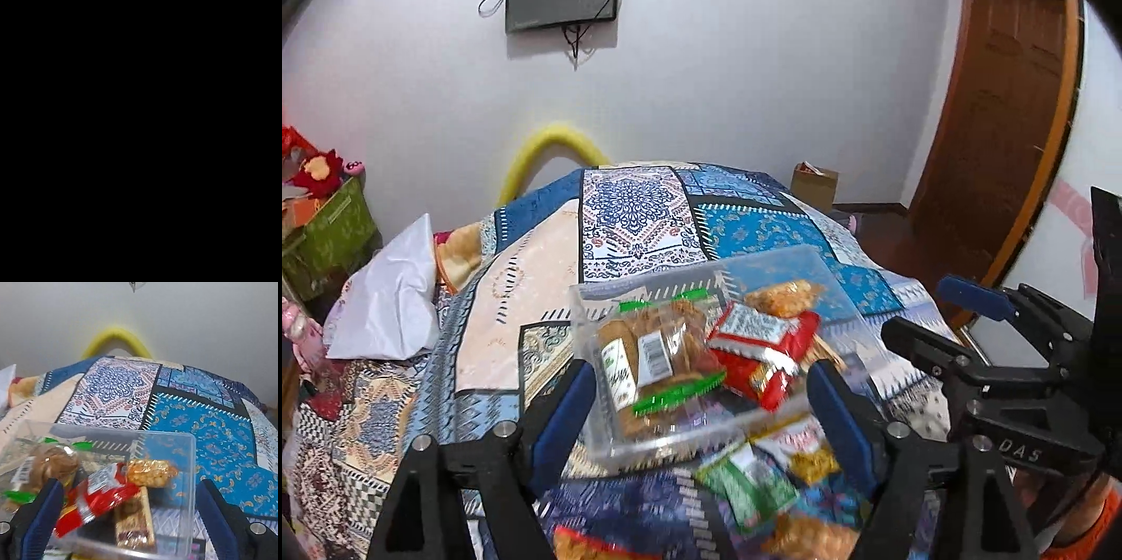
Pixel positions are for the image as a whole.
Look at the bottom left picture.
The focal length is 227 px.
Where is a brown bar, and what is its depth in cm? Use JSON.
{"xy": [135, 520], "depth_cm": 21.7}
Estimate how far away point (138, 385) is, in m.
0.488
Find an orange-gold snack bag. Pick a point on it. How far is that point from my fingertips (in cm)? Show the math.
Where the fingertips would meet: at (130, 489), depth ≈ 12.9 cm
Orange-gold snack bag: at (151, 473), depth ≈ 24.8 cm
Ahead = object depth - fingertip depth = 24.8 - 12.9 = 11.9 cm
Right of the fingertips ≈ 2.5 cm
Down from the fingertips ≈ 1.5 cm
Total distance = sqrt(ahead^2 + right^2 + down^2) = sqrt(11.9^2 + 2.5^2 + 1.5^2) = 12.3 cm
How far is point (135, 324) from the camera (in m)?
1.206
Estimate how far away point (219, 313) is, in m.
1.055
